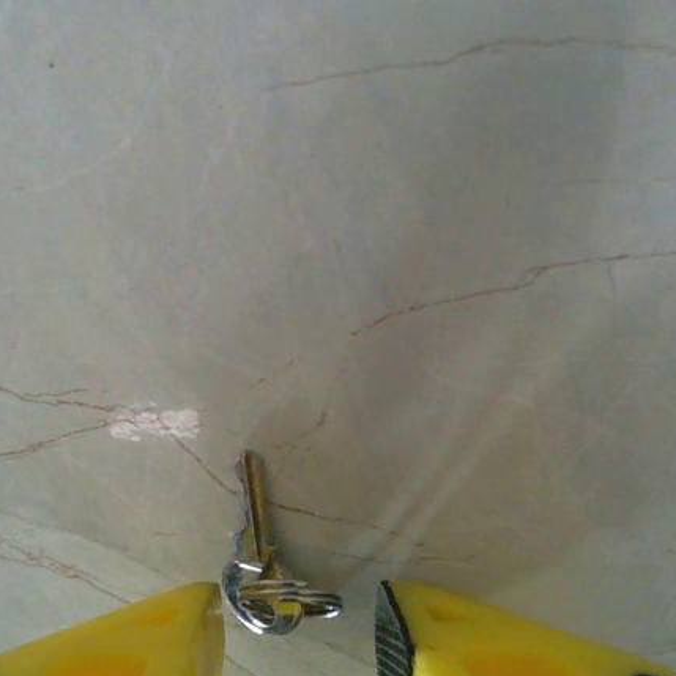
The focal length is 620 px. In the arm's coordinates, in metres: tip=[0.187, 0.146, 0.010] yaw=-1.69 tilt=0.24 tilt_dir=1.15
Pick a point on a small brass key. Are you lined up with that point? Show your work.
Small brass key: at (254, 508)
Where the gripper would land: (300, 613)
Error right in the picture ≈ -0.007 m
Error up in the picture ≈ 0.018 m
Picture right, in the arm's axes = (cos(yaw), sin(yaw)) = (cos(-1.69), sin(-1.69)) = (-0.119, -0.993)
Picture up, in the arm's axes = (-sin(yaw), cos(yaw)) = (0.993, -0.119)
Move = error right × picture right + error up × picture up = -0.007 × (-0.119, -0.993) + 0.018 × (0.993, -0.119) = (0.019, 0.005) m
Target = tip + move = (0.187, 0.146) + (0.019, 0.005) = (0.206, 0.151) m
Distance to move = √(0.019² + 0.005²) = 0.01965 m
Lined up (within 0.02 m)? 0.01965 < 0.02, so yes
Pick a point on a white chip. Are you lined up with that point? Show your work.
White chip: at (153, 423)
Where the gripper would land: (300, 613)
Error right in the picture ≈ -0.022 m
Error up in the picture ≈ 0.030 m
Picture right, in the arm's axes = (cos(yaw), sin(yaw)) = (cos(-1.69), sin(-1.69)) = (-0.119, -0.993)
Picture up, in the arm's axes = (-sin(yaw), cos(yaw)) = (0.993, -0.119)
Move = error right × picture right + error up × picture up = -0.022 × (-0.119, -0.993) + 0.030 × (0.993, -0.119) = (0.032, 0.018) m
Target = tip + move = (0.187, 0.146) + (0.032, 0.018) = (0.219, 0.164) m
Distance to move = √(0.032² + 0.018²) = 0.037 m
Lined up (within 0.02 m)? 0.037 ≥ 0.02, so no
